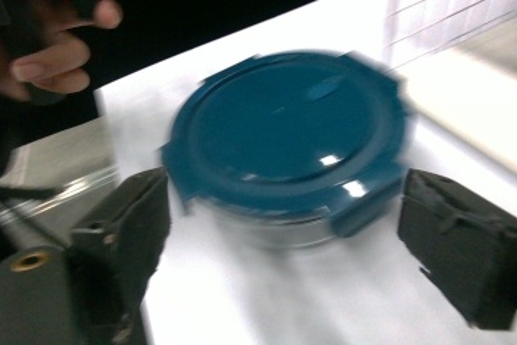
### Work out how far the blue-lidded container is from the camera's viewpoint. (in m)
0.171

### Looking at the picture, what's the actual width of the blue-lidded container? (in m)
0.132

